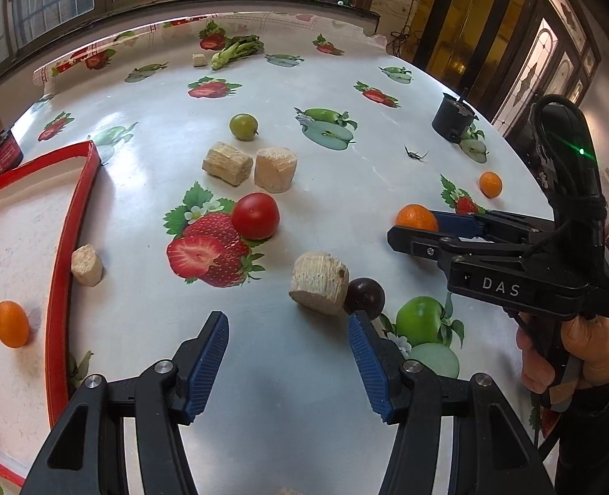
(1) Depth of the red tomato seen at [255, 215] from the viewer in cm? Tell me briefly.
Solution: Looks like 16.2 centimeters.
(2) Of the two, the spot at pixel [381, 351] and the red-rimmed tray seen at [73, 234], which one is farther back? Answer in a sentence.
Solution: The red-rimmed tray seen at [73, 234] is more distant.
(3) Is the green fruit seen at [244, 126] or is the dark plum seen at [364, 297] the farther one from the camera? Answer in a sentence.
Solution: I think the green fruit.
(4) distance from camera to the spot at pixel [367, 156] in cm? Answer in a sentence.
Solution: The camera is 25.6 centimeters from the spot at pixel [367, 156].
(5) Depth comparison between the spot at pixel [215, 286] and the spot at pixel [244, 101]: which is farther? Answer in a sentence.
Solution: It's the spot at pixel [244, 101].
